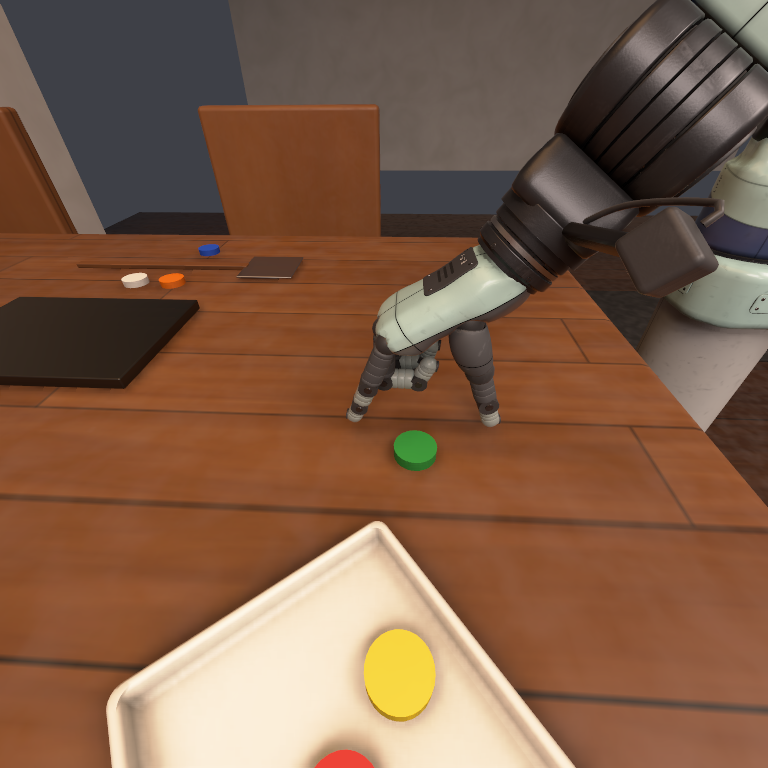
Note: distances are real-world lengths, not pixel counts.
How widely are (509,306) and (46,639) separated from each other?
1.107 feet

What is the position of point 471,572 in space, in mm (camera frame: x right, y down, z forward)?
(56, 121, 241)

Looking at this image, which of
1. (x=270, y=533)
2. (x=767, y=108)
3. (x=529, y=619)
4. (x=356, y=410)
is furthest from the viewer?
(x=356, y=410)

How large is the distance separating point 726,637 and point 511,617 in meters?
0.119

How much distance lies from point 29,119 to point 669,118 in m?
3.080

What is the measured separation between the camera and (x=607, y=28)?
438.0 cm

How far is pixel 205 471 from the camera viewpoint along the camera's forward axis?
30.6 centimetres

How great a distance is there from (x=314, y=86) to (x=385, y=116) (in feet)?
3.204

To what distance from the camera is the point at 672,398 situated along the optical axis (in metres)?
0.373

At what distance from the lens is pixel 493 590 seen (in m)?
0.232

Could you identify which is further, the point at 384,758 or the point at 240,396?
the point at 240,396

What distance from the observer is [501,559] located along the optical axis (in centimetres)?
24.7

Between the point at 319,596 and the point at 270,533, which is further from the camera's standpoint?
the point at 270,533

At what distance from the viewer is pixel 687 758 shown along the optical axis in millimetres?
174

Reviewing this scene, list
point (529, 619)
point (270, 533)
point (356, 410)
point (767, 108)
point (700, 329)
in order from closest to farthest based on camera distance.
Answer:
1. point (767, 108)
2. point (529, 619)
3. point (270, 533)
4. point (356, 410)
5. point (700, 329)

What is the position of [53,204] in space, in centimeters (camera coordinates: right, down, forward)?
(-85.9, -46.6, 97.2)

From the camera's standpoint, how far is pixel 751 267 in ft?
1.646

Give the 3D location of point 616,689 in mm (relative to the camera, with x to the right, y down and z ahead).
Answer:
(121, 158, 194)

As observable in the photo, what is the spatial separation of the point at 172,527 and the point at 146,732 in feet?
0.380

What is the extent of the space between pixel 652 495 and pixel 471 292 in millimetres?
212

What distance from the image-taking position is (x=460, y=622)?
0.655 feet

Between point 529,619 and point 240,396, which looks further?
point 240,396

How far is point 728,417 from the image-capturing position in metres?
1.401
